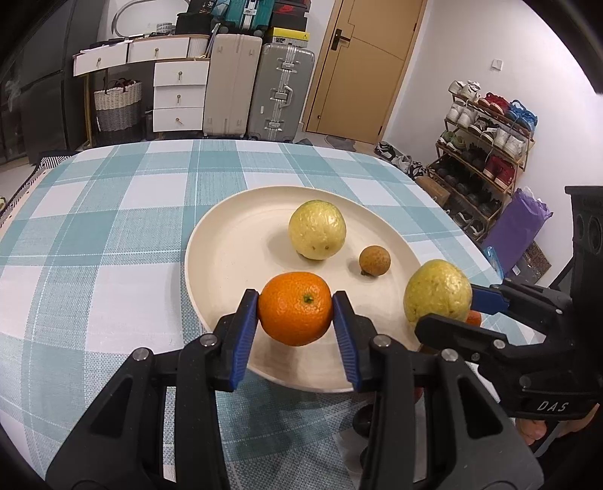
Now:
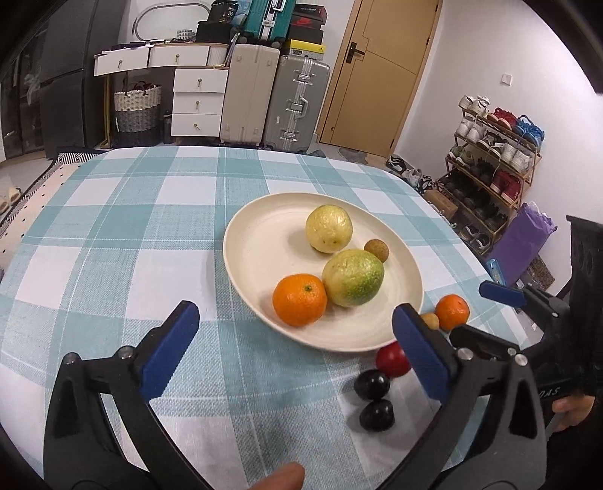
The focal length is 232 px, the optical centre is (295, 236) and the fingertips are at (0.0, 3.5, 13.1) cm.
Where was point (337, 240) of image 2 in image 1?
[330, 245]
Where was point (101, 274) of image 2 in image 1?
[60, 297]
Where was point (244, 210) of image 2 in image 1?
[215, 210]
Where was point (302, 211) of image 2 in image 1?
[284, 208]
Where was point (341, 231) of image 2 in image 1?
[334, 233]
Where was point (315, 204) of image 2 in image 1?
[300, 199]
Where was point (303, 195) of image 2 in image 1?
[286, 188]
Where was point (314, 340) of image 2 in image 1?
[303, 374]
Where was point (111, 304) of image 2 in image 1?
[71, 334]
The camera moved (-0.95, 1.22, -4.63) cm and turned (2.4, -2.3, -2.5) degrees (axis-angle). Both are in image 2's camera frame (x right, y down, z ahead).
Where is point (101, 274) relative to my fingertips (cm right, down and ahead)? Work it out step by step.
Same point in image 1: (60, 297)
Lens distortion: too large to triangulate
Depth ≈ 17.0 cm
Right of the camera ≈ -19.5 cm
Down from the camera ≈ 3.8 cm
From the fingertips = (right, down, depth) − fingertips = (-19.5, 3.8, 17.0) − (0.0, 3.5, 13.1) = (-19.5, 0.3, 3.9) cm
Would the fingertips close on that exact spot? no
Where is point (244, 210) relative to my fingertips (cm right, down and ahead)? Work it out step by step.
Same point in image 1: (215, 210)
Lens distortion: too large to triangulate
Depth ≈ 26.3 cm
Right of the camera = (x − centre x) × depth ÷ focal length = (244 − 295) × 26.3 ÷ 232 = -5.8 cm
Down from the camera = (y − centre y) × depth ÷ focal length = (210 − 236) × 26.3 ÷ 232 = -2.9 cm
From the fingertips = (right, down, depth) − fingertips = (-5.8, -2.9, 26.3) − (0.0, 3.5, 13.1) = (-5.8, -6.4, 13.2) cm
Would the fingertips close on that exact spot? no
